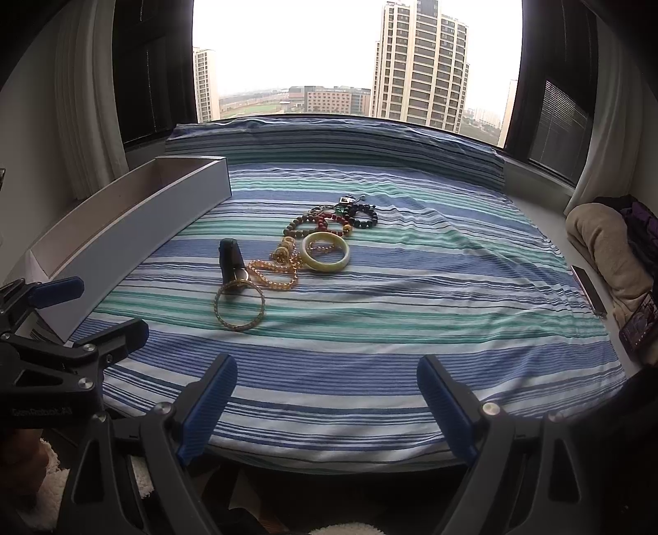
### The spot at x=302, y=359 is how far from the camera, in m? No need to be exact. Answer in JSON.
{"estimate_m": 0.27}

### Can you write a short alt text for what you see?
Bracelets and beads lie on a striped cloth beside an open box, with tall buildings outside the window.

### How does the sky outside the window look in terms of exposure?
Very bright and washed out

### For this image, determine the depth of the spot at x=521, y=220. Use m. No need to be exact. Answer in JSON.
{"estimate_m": 0.55}

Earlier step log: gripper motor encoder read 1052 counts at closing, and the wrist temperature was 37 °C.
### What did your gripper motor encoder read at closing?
1052 counts

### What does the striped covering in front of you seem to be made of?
It seems to be made of woven fabric.

